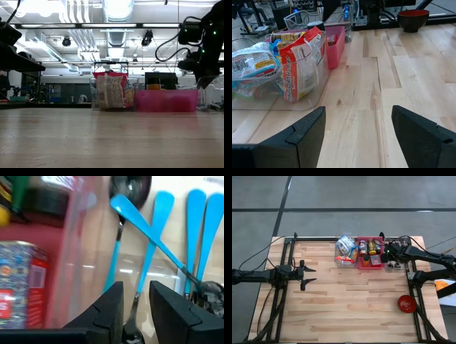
Input: How far is it from the fingertips to the blue-handled spoon at (150, 250) (inches)? Tell me briefly.
Output: The gap is 3.5in.
